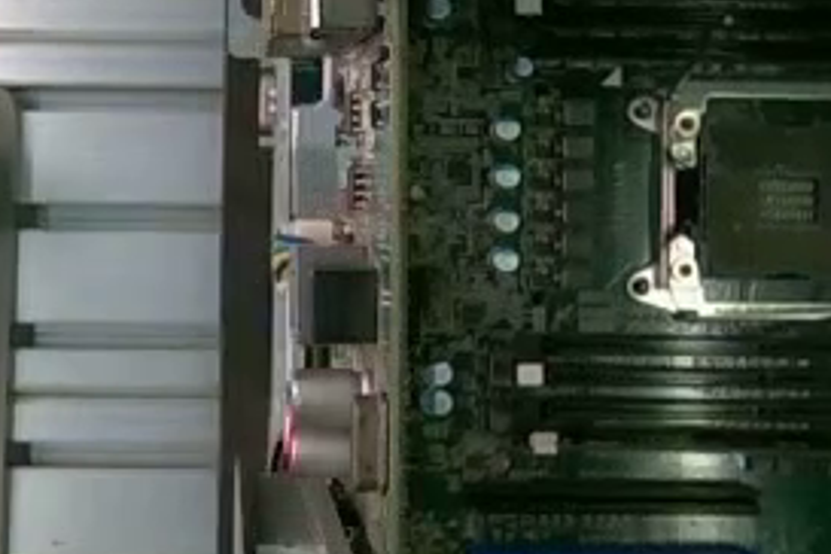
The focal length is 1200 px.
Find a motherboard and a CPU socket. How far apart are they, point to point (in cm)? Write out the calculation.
Motherboard: pixel (811, 275), depth ≈ 37.9 cm
CPU socket: pixel (783, 178), depth ≈ 37.8 cm
Gap in the image plane ≈ 3.2 cm
Depth gap = 37.9 − 37.8 = 0.1 cm
Distance = √(gap in the image plane² + depth gap²) = √(3.2² + 0.1²) = 3.2 cm
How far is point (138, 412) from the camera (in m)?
0.400
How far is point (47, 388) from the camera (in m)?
0.400
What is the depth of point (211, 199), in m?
0.399
